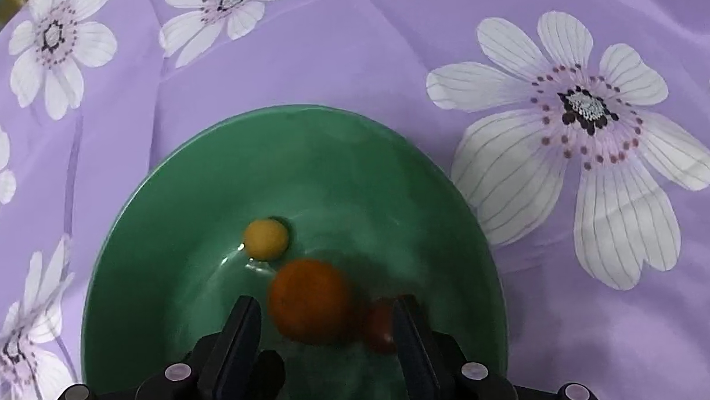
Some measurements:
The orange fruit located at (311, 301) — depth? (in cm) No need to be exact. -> approximately 16 centimetres
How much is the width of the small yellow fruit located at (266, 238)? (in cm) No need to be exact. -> approximately 3 centimetres
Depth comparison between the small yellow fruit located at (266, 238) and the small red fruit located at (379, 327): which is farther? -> the small yellow fruit
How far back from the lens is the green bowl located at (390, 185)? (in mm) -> approximately 163 millimetres
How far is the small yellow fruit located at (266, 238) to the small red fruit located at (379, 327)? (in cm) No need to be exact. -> approximately 8 centimetres
